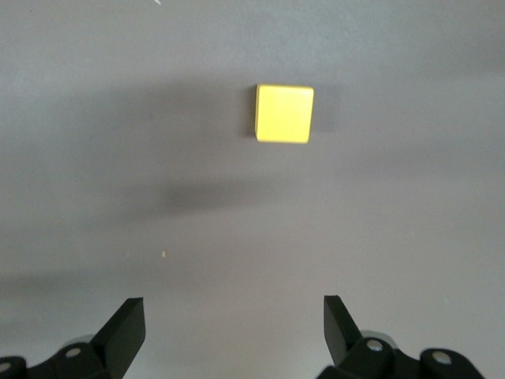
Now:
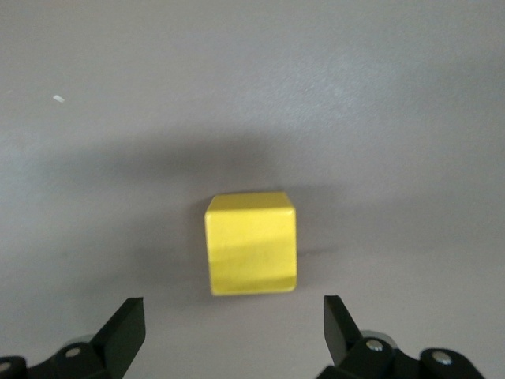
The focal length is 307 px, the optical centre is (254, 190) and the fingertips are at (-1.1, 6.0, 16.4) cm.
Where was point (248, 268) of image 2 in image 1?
[280, 126]
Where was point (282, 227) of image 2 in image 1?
[305, 102]
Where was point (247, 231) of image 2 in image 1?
[282, 102]
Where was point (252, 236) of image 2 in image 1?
[285, 105]
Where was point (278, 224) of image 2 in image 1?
[302, 99]
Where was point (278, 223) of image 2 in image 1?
[303, 98]
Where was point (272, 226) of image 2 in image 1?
[299, 100]
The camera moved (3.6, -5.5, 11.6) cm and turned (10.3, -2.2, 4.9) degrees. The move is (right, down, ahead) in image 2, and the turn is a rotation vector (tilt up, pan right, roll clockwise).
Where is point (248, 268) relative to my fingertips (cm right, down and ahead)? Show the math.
Match in image 1: (280, 126)
Lens distortion: small
Without the rotation = (280, 126) rotated by (-10.3, 2.2, -4.9) degrees = (288, 179)
Disparity in y = 179 − 268 = -89 px
Pixels from centre = 179 − 190 = -11 px
Depth = (focal length × move down − pixels from centre × move ahead) ÷ disparity = (307 × (-5.5) − (-11) × 11.6) ÷ (-89) = (-1688.5 − (-127.6)) ÷ (-89) = -1560.9 ÷ (-89) = 17.5 cm
Right of the camera = (x − centre x) × depth ÷ focal length = (248 − 254) × 17.5 ÷ 307 = -0.3 cm
Down from the camera = (y − centre y) × depth ÷ focal length = (268 − 190) × 17.5 ÷ 307 = 4.4 cm
From the fingertips = (right, down, depth) − fingertips = (-0.3, 4.4, 17.5) − (-1.1, 6.0, 16.4) = (0.8, -1.6, 1.1) cm
Is that point where the fingertips would close? maybe
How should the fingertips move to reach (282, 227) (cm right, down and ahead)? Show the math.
Match in image 1: (305, 102)
Lens distortion: small
Without the rotation = (305, 102) rotated by (-10.3, 2.2, -4.9) degrees = (310, 155)
Disparity in y = 155 − 227 = -72 px
Pixels from centre = 155 − 190 = -35 px
Depth = (focal length × move down − pixels from centre × move ahead) ÷ disparity = (307 × (-5.5) − (-35) × 11.6) ÷ (-72) = (-1688.5 − (-406)) ÷ (-72) = -1282.5 ÷ (-72) = 17.8 cm
Right of the camera = (x − centre x) × depth ÷ focal length = (282 − 254) × 17.8 ÷ 307 = 1.6 cm
Down from the camera = (y − centre y) × depth ÷ focal length = (227 − 190) × 17.8 ÷ 307 = 2.1 cm
From the fingertips = (right, down, depth) − fingertips = (1.6, 2.1, 17.8) − (-1.1, 6.0, 16.4) = (2.7, -3.9, 1.4) cm
Is that point where the fingertips would close? no
